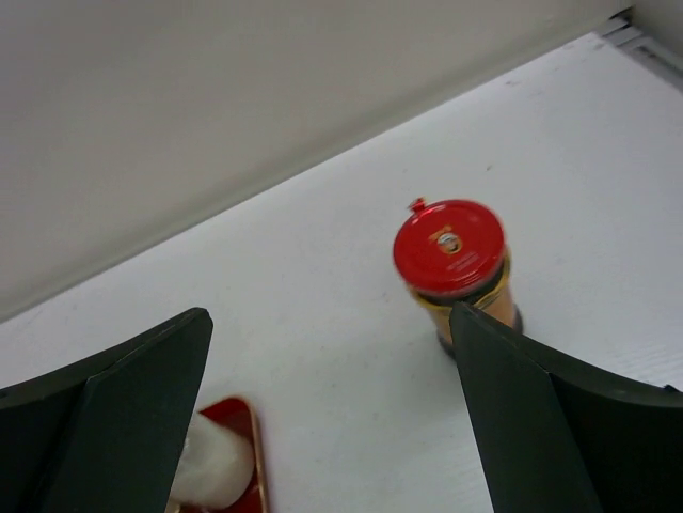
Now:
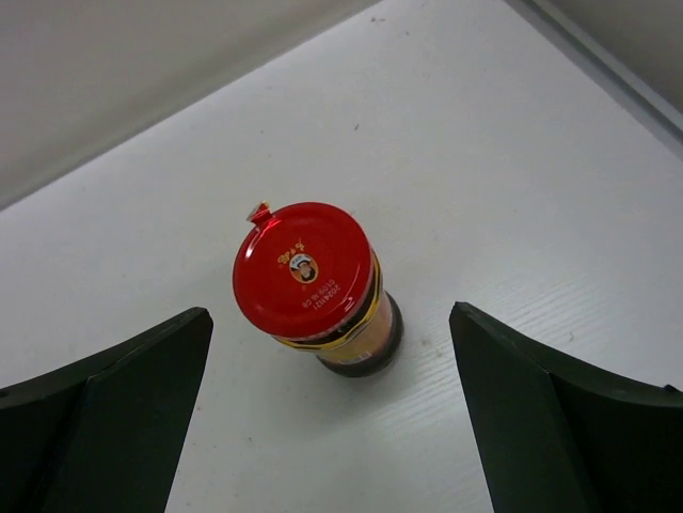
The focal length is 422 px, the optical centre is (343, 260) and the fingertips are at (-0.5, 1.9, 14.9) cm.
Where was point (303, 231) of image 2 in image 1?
[452, 218]
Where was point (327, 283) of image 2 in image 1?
[467, 254]
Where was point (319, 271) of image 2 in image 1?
[462, 245]
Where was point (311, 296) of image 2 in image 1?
[453, 262]
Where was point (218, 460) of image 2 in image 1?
[346, 428]
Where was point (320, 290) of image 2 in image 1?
[461, 258]
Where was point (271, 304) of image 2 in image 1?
[421, 266]
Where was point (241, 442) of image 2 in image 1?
[368, 417]
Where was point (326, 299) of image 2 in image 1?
[465, 265]
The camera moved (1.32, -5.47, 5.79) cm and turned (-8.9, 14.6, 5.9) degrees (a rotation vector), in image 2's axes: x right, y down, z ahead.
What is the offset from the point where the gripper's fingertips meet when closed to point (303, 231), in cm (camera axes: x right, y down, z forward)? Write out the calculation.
Match in image 1: (452, 218)
Lens distortion: small
With the camera's turn undone = (452, 218) rotated by (8.9, -14.6, -5.9) degrees = (335, 147)
Parallax in y = 147 - 231 = -84 px
Pixels from centre = 147 - 260 = -113 px
Depth = (focal length × move down - pixels from centre × move ahead) / parallax = (422 × (-5.47) - (-113) × 5.79) / (-84) = (-2308.34 - (-654.27)) / (-84) = -1654.07 / (-84) = 19.7 cm
Right of the camera = (x - centre x) × depth / focal length = (303 - 343) × 19.7 / 422 = -1.9 cm
Down from the camera = (y - centre y) × depth / focal length = (231 - 260) × 19.7 / 422 = -1.4 cm
From the fingertips = (right, down, depth) - fingertips = (-1.9, -1.4, 19.7) - (-0.5, 1.9, 14.9) = (-1.4, -3.3, 4.8) cm
Between the fingers? no
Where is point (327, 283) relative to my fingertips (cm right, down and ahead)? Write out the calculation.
Match in image 1: (467, 254)
Lens distortion: small
With the camera's turn undone = (467, 254) rotated by (8.9, -14.6, -5.9) degrees = (353, 182)
Parallax in y = 182 - 283 = -101 px
Pixels from centre = 182 - 260 = -78 px
Depth = (focal length × move down - pixels from centre × move ahead) / parallax = (422 × (-5.47) - (-78) × 5.79) / (-101) = (-2308.34 - (-451.62)) / (-101) = -1856.72 / (-101) = 18.4 cm
Right of the camera = (x - centre x) × depth / focal length = (327 - 343) × 18.4 / 422 = -0.7 cm
Down from the camera = (y - centre y) × depth / focal length = (283 - 260) × 18.4 / 422 = 1.0 cm
From the fingertips = (right, down, depth) - fingertips = (-0.7, 1.0, 18.4) - (-0.5, 1.9, 14.9) = (-0.2, -0.9, 3.5) cm
Between the fingers? no
